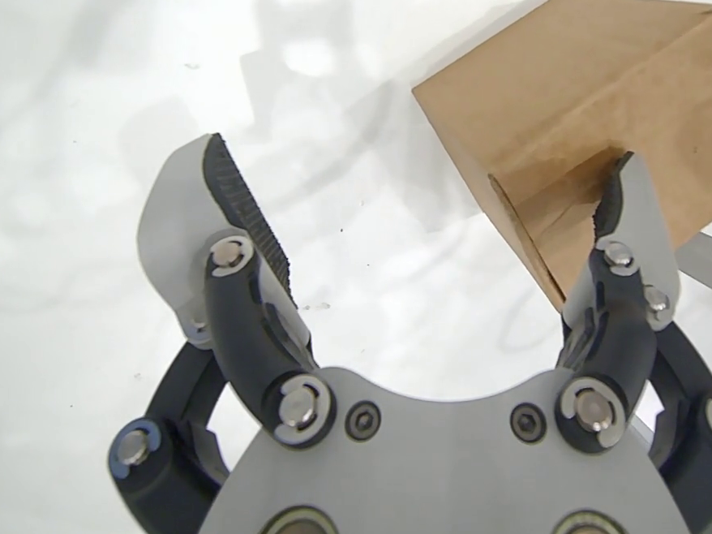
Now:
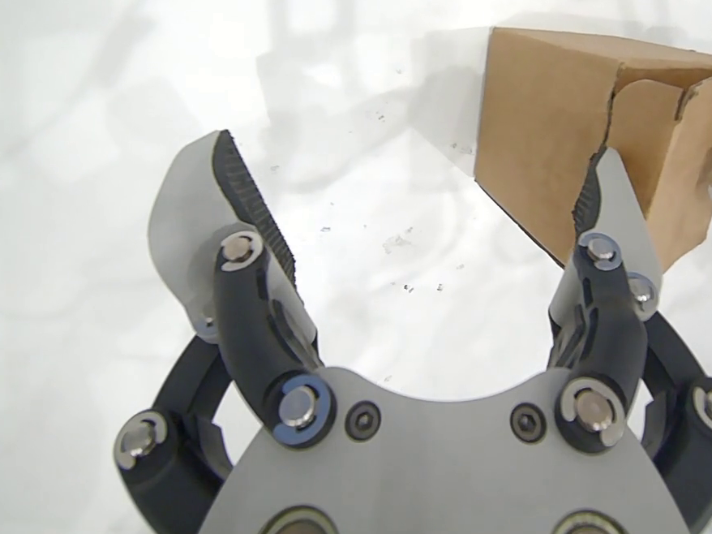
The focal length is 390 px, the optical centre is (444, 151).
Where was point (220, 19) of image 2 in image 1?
[23, 292]
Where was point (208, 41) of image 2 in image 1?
[24, 310]
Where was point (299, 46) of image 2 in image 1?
[102, 289]
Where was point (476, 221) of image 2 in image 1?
[366, 353]
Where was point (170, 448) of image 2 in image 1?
on the gripper
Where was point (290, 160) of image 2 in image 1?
[148, 367]
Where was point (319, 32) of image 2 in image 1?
[114, 273]
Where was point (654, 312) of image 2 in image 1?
on the gripper
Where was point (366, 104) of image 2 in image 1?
hidden
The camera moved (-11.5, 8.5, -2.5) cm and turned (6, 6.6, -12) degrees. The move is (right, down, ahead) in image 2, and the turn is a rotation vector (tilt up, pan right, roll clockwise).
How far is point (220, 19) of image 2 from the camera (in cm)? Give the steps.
Match in image 1: (23, 292)
Lens distortion: too large to triangulate
Depth ≈ 14.8 cm
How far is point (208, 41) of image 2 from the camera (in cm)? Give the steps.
Match in image 1: (24, 310)
Lens distortion: too large to triangulate
Depth ≈ 14.9 cm
